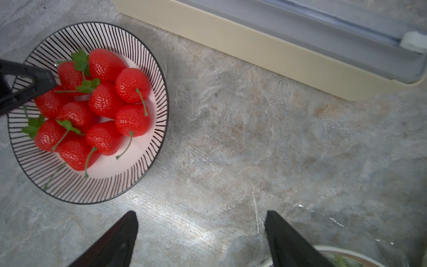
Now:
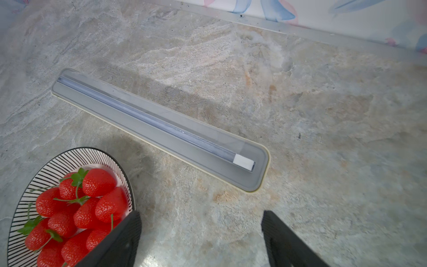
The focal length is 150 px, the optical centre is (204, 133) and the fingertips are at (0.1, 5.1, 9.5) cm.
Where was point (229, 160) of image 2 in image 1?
[391, 43]
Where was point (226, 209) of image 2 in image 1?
[329, 123]
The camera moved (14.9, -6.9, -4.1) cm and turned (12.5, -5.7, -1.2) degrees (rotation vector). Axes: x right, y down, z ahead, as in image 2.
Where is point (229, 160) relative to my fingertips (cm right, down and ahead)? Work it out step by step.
In image 1: (391, 43)
Lens distortion: small
With the camera's turn undone = (391, 43) rotated by (-12.5, 5.7, 1.2) degrees = (413, 78)
Parallax in x = 413 - 229 = 184 px
Pixels from centre = 413 - 204 = 209 px
Depth = (focal length × move right - pixels from centre × move ahead) / parallax = (150 × 14.9 - 209 × (-4.1)) / 184 = (2235 - (-856.9)) / 184 = 3091.9 / 184 = 16.8 cm
Right of the camera ≈ 2.8 cm
Down from the camera ≈ 2.8 cm
From the fingertips = (right, down, depth) - fingertips = (2.8, 2.8, 16.8) - (0.1, 5.1, 9.5) = (2.7, -2.3, 7.3) cm
Between the fingers? no
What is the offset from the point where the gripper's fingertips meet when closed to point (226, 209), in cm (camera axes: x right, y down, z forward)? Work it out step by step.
In image 1: (329, 123)
Lens distortion: small
With the camera's turn undone = (329, 123) rotated by (-12.5, 5.7, 1.2) degrees = (358, 160)
Parallax in x = 358 - 226 = 132 px
Pixels from centre = 358 - 204 = 154 px
Depth = (focal length × move right - pixels from centre × move ahead) / parallax = (150 × 14.9 - 154 × (-4.1)) / 132 = (2235 - (-631.4)) / 132 = 2866.4 / 132 = 21.7 cm
Right of the camera ≈ 3.1 cm
Down from the camera ≈ 10.2 cm
From the fingertips = (right, down, depth) - fingertips = (3.1, 10.2, 21.7) - (0.1, 5.1, 9.5) = (3.0, 5.1, 12.2) cm
Between the fingers? no
